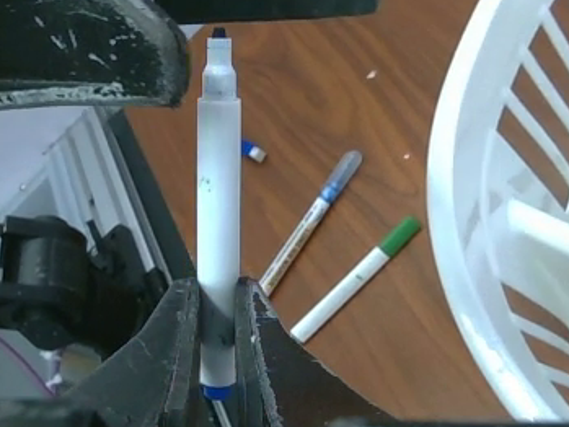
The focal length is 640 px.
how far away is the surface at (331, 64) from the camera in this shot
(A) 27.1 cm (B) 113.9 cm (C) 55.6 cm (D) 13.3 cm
(C)
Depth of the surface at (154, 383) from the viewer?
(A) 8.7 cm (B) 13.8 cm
(A)
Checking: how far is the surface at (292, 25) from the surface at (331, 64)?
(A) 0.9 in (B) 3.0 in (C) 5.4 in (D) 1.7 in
(B)
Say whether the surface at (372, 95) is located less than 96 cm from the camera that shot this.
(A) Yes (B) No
(A)
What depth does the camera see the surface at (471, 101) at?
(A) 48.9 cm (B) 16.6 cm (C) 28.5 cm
(C)
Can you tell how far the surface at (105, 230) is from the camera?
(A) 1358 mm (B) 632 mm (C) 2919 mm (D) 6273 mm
(B)
